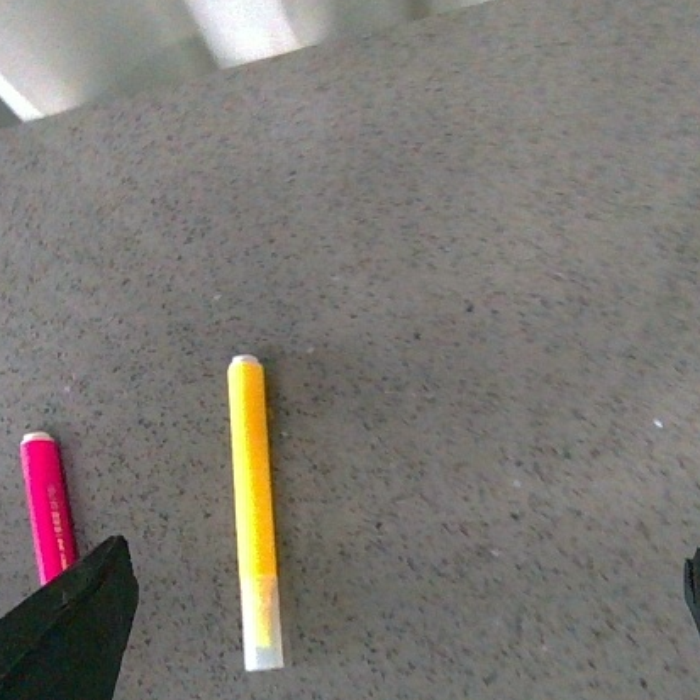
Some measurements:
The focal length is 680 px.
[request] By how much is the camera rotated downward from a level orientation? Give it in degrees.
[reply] 62
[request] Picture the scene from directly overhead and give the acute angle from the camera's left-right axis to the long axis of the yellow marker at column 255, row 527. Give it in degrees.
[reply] 84
